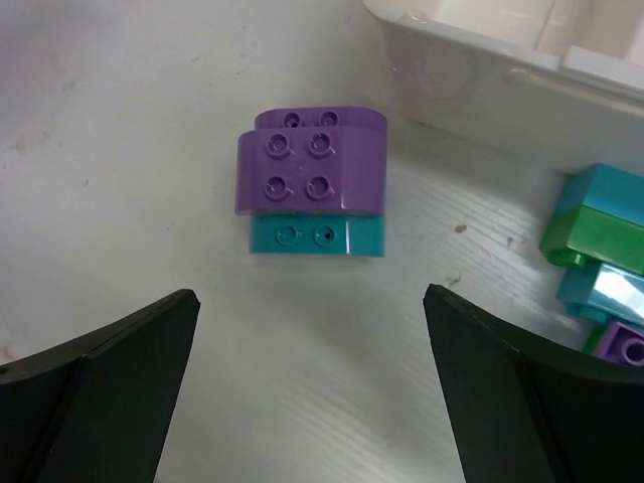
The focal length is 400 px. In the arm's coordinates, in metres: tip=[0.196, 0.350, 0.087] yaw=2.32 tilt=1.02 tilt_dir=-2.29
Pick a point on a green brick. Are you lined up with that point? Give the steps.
Green brick: at (582, 235)
Spot straight below the gripper: (334, 296)
Error right in the picture ≈ 0.109 m
Error up in the picture ≈ 0.023 m
Picture right, in the arm's axes = (cos(yaw), sin(yaw)) = (cos(2.32), sin(2.32)) = (-0.681, 0.732)
Picture up, in the arm's axes = (-sin(yaw), cos(yaw)) = (-0.732, -0.681)
Move = error right · picture right + error up · picture up = 0.109 · (-0.681, 0.732) + 0.023 · (-0.732, -0.681) = (-0.091, 0.064) m
Goal = tip + move = (0.196, 0.350) + (-0.091, 0.064) = (0.105, 0.414) m
Distance to move = √((-0.091)² + 0.064²) = 0.111 m
Lined up (within 0.02 m)? 0.111 ≥ 0.02, so no
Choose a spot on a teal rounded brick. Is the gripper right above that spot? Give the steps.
Teal rounded brick: at (345, 235)
Spot straight below the gripper: (334, 296)
Error right in the picture ≈ 0.013 m
Error up in the picture ≈ 0.024 m
Picture right, in the arm's axes = (cos(yaw), sin(yaw)) = (cos(2.32), sin(2.32)) = (-0.681, 0.732)
Picture up, in the arm's axes = (-sin(yaw), cos(yaw)) = (-0.732, -0.681)
Move = error right · picture right + error up · picture up = 0.013 · (-0.681, 0.732) + 0.024 · (-0.732, -0.681) = (-0.026, -0.007) m
Goal = tip + move = (0.196, 0.350) + (-0.026, -0.007) = (0.170, 0.343) m
Distance to move = √((-0.026)² + (-0.007)²) = 0.027 m
Lined up (within 0.02 m)? 0.027 ≥ 0.02, so no
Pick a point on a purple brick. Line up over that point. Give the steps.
Purple brick: at (305, 168)
Spot straight below the gripper: (334, 296)
Error right in the picture ≈ 0.000 m
Error up in the picture ≈ 0.047 m
Picture right, in the arm's axes = (cos(yaw), sin(yaw)) = (cos(2.32), sin(2.32)) = (-0.681, 0.732)
Picture up, in the arm's axes = (-sin(yaw), cos(yaw)) = (-0.732, -0.681)
Move = error right · picture right + error up · picture up = 0.000 · (-0.681, 0.732) + 0.047 · (-0.732, -0.681) = (-0.034, -0.032) m
Goal = tip + move = (0.196, 0.350) + (-0.034, -0.032) = (0.162, 0.318) m
Distance to move = √((-0.034)² + (-0.032)²) = 0.047 m
Lined up to begin with (within 0.02 m)? 0.047 ≥ 0.02, so no
